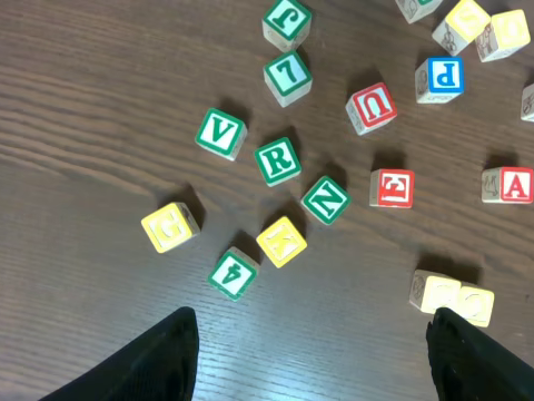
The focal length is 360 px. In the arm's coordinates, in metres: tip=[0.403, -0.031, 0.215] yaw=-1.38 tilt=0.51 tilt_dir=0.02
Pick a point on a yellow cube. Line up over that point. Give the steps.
Yellow cube: at (475, 306)
Going straight down, the gripper lands at: (286, 254)
Error right in the image ≈ 0.157 m
Error up in the image ≈ -0.043 m
Image right, in the arm's axes = (cos(yaw), sin(yaw)) = (cos(-1.38), sin(-1.38)) = (0.190, -0.982)
Image up, in the arm's axes = (-sin(yaw), cos(yaw)) = (0.982, 0.190)
Move = error right * image right + error up * image up = 0.157 * (0.190, -0.982) + (-0.043) * (0.982, 0.190) = (-0.012, -0.162) m
New position = tip + move = (0.403, -0.031) + (-0.012, -0.162) = (0.391, -0.193) m
Distance to move = sqrt((-0.012)^2 + (-0.162)^2) = 0.162 m
Lined up to begin with (within 0.02 m)? 0.162 >= 0.02, so no
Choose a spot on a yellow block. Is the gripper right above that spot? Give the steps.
Yellow block: at (510, 22)
Going straight down, the gripper lands at: (286, 254)
Error right in the image ≈ 0.188 m
Error up in the image ≈ 0.196 m
Image right, in the arm's axes = (cos(yaw), sin(yaw)) = (cos(-1.38), sin(-1.38)) = (0.190, -0.982)
Image up, in the arm's axes = (-sin(yaw), cos(yaw)) = (0.982, 0.190)
Move = error right * image right + error up * image up = 0.188 * (0.190, -0.982) + 0.196 * (0.982, 0.190) = (0.228, -0.147) m
New position = tip + move = (0.403, -0.031) + (0.228, -0.147) = (0.631, -0.178) m
Distance to move = sqrt(0.228^2 + (-0.147)^2) = 0.271 m
Lined up (within 0.02 m)? 0.271 >= 0.02, so no
